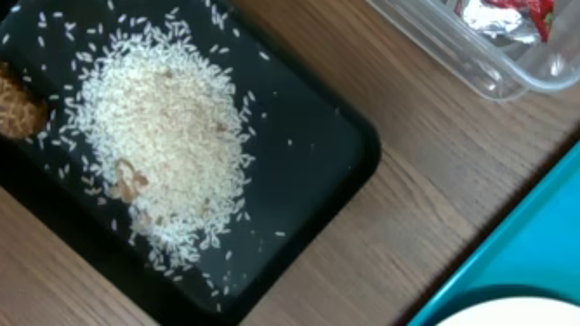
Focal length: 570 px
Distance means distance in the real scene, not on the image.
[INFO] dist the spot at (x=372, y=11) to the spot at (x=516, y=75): 11.7 centimetres
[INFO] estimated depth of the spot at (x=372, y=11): 37.1 centimetres
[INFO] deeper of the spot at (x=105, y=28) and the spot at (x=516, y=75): the spot at (x=105, y=28)
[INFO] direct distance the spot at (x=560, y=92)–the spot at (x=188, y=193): 25.8 centimetres
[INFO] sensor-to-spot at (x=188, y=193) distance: 39.3 centimetres
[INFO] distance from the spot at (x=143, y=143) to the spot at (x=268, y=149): 8.5 centimetres
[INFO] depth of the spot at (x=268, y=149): 38.5 centimetres
